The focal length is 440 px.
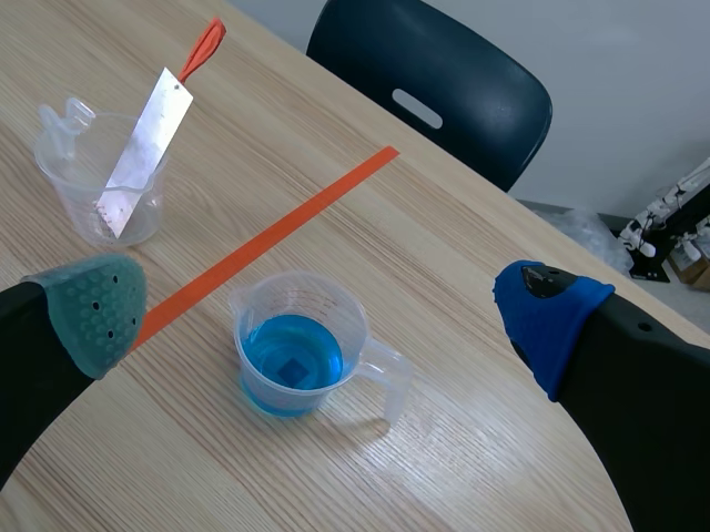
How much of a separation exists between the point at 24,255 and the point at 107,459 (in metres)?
0.190

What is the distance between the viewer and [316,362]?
0.351 m

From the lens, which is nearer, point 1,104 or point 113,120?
point 113,120

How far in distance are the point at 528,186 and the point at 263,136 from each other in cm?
124.6

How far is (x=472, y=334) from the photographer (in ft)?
1.446

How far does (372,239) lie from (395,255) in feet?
0.101

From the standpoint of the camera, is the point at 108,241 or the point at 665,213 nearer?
the point at 108,241

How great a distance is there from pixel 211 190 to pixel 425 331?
0.872 ft

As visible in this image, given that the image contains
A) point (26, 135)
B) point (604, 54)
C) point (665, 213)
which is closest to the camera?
point (26, 135)

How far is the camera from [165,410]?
0.323 metres

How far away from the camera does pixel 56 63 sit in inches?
19.74

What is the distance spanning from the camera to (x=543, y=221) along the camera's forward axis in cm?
58.0

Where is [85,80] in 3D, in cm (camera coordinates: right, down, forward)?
(-32.2, -21.4, 50.0)

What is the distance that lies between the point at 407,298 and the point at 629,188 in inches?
58.55

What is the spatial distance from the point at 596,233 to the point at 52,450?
175.0 cm

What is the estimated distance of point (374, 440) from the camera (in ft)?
1.157

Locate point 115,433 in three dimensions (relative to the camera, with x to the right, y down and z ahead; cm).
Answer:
(-17.5, 12.1, 30.5)

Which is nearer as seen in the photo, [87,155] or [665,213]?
[87,155]

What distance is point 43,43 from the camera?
1.688 feet

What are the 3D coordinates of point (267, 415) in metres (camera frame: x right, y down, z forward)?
(-0.074, 0.119, 0.341)

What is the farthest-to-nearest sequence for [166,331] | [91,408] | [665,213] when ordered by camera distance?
1. [665,213]
2. [166,331]
3. [91,408]

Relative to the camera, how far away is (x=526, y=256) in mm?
530

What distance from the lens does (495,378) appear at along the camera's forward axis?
418mm
